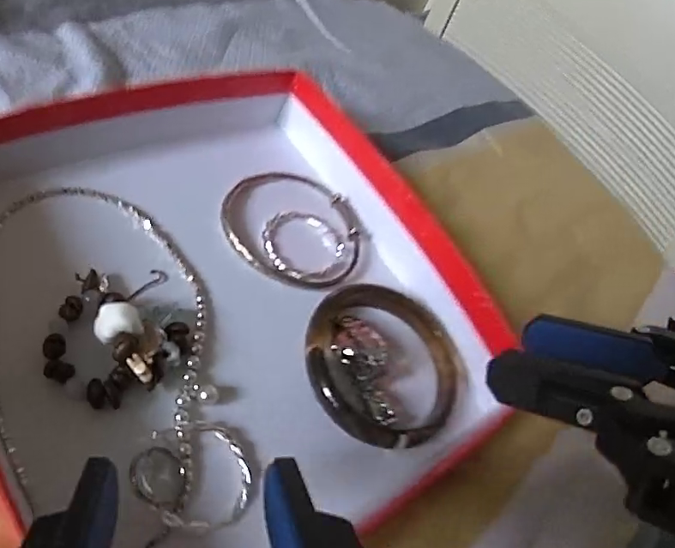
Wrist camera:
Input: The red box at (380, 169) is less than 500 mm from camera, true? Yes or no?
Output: Yes
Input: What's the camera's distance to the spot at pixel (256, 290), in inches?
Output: 8.9 in
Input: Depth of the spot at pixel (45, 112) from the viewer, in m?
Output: 0.192 m
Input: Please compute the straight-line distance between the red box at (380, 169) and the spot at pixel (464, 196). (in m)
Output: 0.088 m
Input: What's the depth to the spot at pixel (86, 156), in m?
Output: 0.223 m
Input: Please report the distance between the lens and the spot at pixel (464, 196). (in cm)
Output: 32.3 cm
